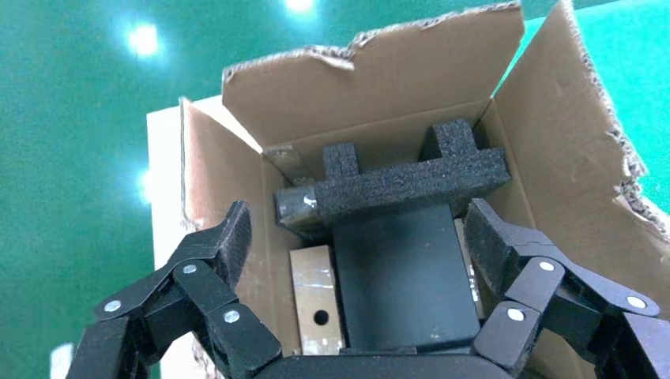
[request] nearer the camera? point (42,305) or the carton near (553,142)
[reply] The nearer one is the carton near (553,142).
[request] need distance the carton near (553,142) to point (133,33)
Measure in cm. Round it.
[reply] It comes to 56cm.
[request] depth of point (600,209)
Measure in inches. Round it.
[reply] I'd say 9in.
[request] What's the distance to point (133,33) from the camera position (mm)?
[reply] I'd estimate 504mm.
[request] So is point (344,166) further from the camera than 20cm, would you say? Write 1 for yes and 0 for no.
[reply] 1
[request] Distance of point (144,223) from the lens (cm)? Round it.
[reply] I'd say 46cm.
